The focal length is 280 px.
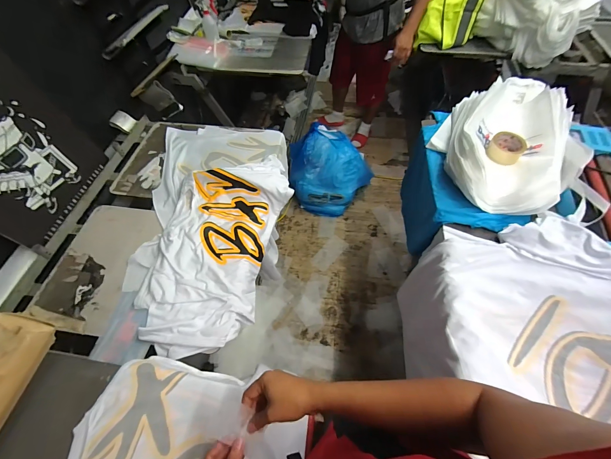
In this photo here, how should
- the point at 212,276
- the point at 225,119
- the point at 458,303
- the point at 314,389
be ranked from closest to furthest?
the point at 314,389
the point at 458,303
the point at 212,276
the point at 225,119

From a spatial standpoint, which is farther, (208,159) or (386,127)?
(386,127)

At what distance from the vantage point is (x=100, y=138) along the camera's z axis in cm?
111.6

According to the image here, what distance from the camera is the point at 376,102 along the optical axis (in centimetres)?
194.4

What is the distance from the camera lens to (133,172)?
1.06 metres

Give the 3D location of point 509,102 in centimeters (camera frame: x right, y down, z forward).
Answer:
(75.9, -47.1, 105.2)

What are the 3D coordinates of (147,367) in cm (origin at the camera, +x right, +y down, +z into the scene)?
(-32.7, 28.5, 58.4)

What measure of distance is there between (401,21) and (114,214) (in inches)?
68.03

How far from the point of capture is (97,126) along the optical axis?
3.618ft

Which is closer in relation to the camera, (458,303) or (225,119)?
(458,303)

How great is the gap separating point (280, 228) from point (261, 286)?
412 millimetres

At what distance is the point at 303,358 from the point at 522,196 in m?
1.15

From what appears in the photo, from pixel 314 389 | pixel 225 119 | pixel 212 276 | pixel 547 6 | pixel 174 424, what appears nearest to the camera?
pixel 314 389

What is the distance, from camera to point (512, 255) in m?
0.74

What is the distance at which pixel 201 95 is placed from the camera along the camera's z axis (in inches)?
59.37

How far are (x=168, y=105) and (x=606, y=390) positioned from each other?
1628 mm

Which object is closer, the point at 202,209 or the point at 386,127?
the point at 202,209

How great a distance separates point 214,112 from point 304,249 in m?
0.96

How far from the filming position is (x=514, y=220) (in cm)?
80.5

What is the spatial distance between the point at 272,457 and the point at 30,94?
1214mm

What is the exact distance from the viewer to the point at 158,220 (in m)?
0.93

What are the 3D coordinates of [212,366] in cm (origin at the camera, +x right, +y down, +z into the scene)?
(-44.7, 65.3, 135.1)

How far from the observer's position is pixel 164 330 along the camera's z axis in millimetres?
726
